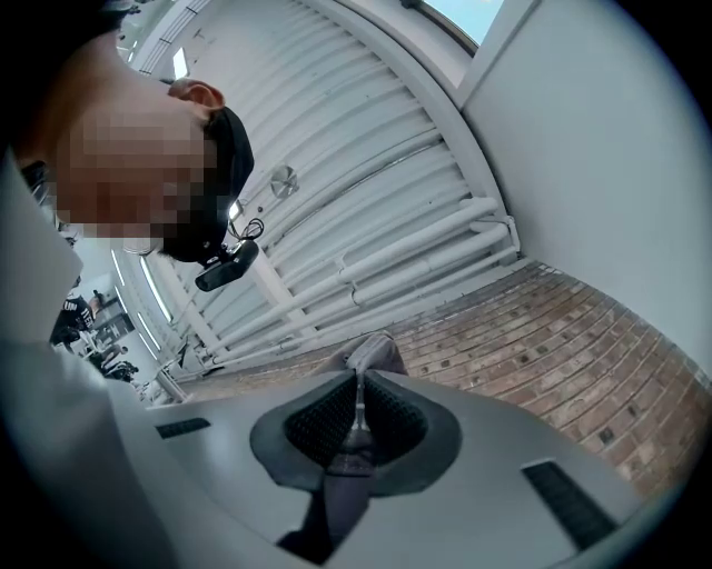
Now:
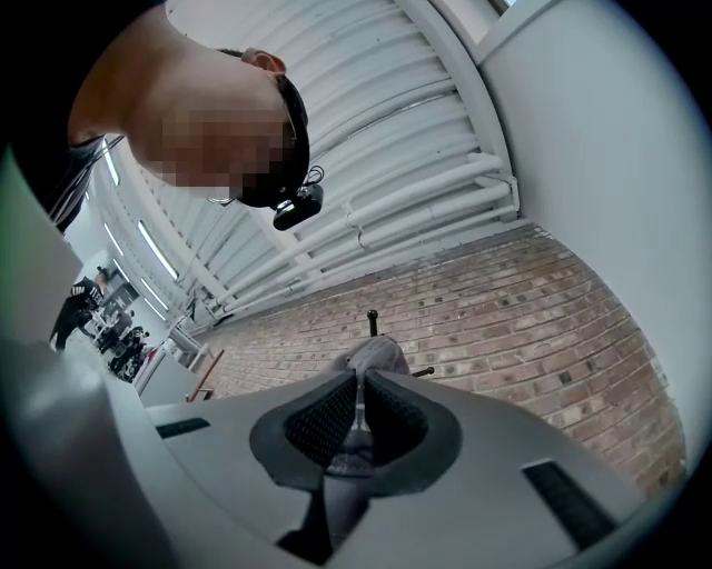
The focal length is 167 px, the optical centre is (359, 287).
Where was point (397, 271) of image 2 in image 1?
[396, 330]
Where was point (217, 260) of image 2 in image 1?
[212, 309]
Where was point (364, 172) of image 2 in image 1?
[357, 228]
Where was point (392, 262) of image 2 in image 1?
[389, 320]
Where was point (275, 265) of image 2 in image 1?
[267, 319]
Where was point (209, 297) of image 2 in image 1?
[201, 345]
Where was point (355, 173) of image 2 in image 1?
[349, 229]
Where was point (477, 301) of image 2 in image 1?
[492, 362]
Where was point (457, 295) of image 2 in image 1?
[467, 355]
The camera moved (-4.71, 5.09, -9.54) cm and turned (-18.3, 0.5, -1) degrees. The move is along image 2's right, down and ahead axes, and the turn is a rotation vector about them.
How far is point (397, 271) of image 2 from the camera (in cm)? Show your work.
Match in image 1: (396, 330)
Lens distortion: small
With the camera's turn undone = (396, 330) rotated by (18.3, -0.5, 1) degrees = (393, 276)
Disparity in y = 276 - 271 = 5 px, too small to triangulate
Depth ≈ 115.2 cm
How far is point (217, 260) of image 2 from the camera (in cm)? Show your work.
Match in image 1: (212, 309)
Lens distortion: too large to triangulate
Depth ≈ 211.2 cm
